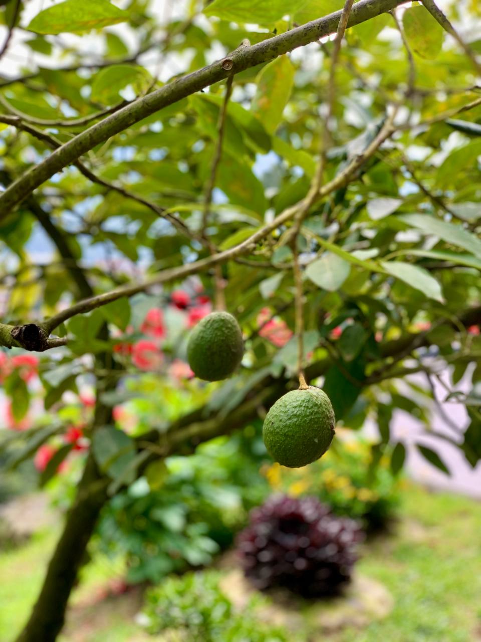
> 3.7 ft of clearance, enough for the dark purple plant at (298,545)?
Yep
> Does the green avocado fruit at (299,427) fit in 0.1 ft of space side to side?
Nope
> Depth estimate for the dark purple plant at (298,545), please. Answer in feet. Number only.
11
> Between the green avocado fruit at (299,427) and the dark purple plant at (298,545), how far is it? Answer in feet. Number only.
8
